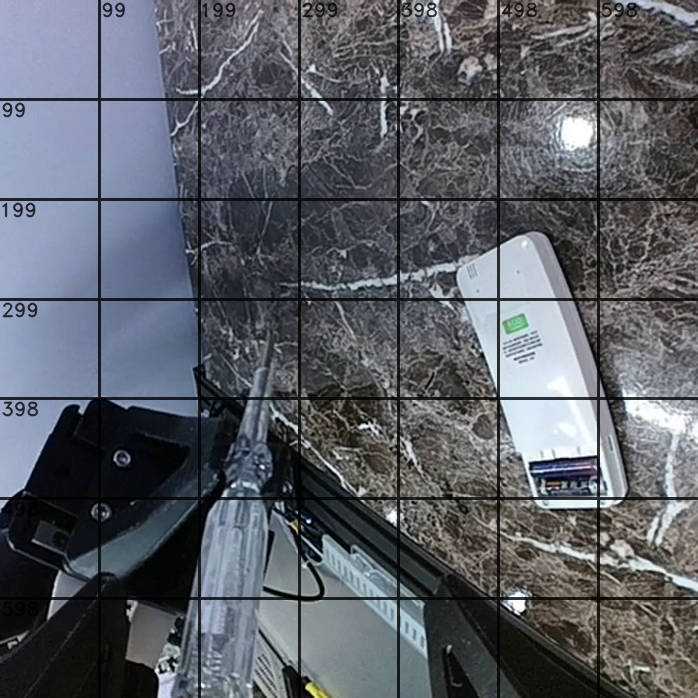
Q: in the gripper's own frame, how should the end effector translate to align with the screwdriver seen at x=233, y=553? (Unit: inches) Left 0.4 inches, up 0.3 inches.
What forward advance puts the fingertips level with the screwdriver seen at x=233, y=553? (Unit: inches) Approximately 0.3 inches.
